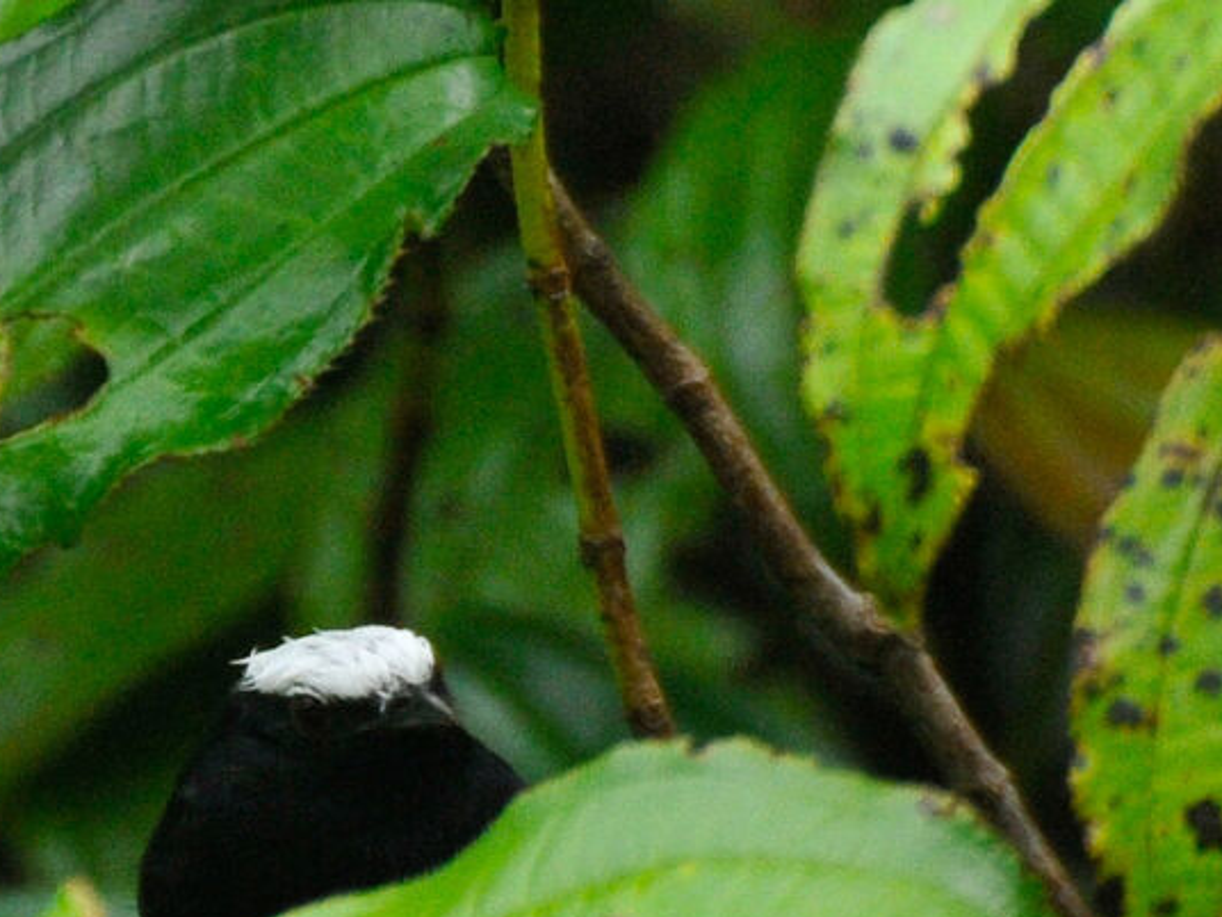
nearer the camera, the brown branch located at (897, 685) or the black bird ... brown branch
